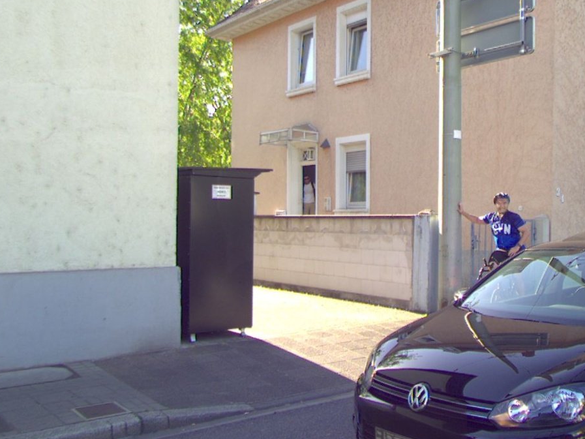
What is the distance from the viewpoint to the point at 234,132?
2114 centimetres

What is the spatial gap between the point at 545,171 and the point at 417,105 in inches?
145

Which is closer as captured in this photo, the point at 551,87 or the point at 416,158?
the point at 551,87

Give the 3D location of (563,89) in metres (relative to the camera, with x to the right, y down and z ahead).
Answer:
(5.13, -2.38, 11.96)

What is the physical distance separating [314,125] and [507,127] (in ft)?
20.4

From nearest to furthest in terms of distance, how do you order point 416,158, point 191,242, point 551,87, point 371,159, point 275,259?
point 191,242, point 551,87, point 275,259, point 416,158, point 371,159

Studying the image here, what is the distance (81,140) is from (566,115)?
29.9 ft

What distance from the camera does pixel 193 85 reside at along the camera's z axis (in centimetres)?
3038

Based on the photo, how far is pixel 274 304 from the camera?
10.5m

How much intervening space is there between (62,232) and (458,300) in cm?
409

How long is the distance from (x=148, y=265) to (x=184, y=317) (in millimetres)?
875

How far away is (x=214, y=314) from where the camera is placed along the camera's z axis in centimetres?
757

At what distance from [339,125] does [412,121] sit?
2600 millimetres

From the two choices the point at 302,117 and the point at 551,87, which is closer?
the point at 551,87

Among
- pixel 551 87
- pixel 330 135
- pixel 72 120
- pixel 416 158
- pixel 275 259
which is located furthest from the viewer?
pixel 330 135

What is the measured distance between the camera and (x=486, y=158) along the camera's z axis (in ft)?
43.0

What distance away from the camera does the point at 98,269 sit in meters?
6.77

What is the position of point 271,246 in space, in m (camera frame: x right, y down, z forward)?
(-0.41, 0.52, 13.28)

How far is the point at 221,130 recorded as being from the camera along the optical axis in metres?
30.7

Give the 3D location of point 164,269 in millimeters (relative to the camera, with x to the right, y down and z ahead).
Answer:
(-1394, 525, 7206)

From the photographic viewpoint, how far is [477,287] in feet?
15.0

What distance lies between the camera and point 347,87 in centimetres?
1660
